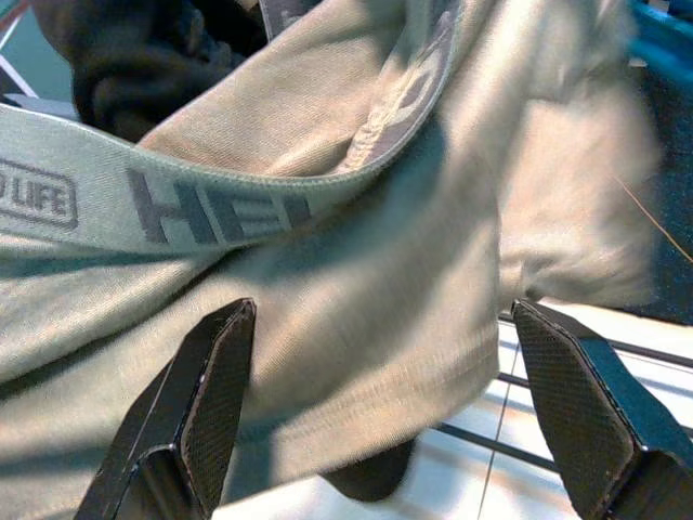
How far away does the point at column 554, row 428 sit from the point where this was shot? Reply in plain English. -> 0.091m.
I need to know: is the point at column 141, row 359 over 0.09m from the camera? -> yes
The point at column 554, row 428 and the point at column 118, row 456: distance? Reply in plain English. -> Just about 0.082m.
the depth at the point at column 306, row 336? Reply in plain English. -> It's 0.111m away.
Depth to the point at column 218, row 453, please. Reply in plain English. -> Approximately 0.083m.
